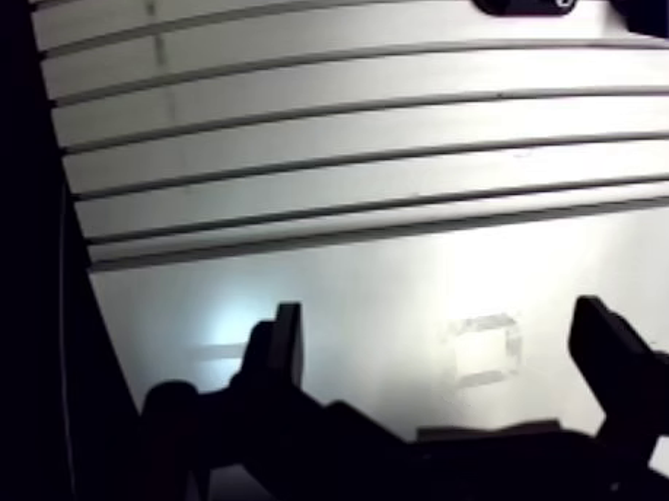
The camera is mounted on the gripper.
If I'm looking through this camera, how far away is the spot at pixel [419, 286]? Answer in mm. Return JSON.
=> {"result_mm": 576}
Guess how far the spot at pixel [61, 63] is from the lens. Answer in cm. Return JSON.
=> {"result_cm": 46.8}
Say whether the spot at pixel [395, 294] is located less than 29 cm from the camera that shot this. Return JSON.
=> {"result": false}
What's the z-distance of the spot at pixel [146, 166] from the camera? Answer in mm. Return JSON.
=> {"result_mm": 519}
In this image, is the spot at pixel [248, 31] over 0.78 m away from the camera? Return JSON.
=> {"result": false}
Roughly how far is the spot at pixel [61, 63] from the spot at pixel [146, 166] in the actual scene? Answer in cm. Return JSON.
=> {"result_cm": 13.5}
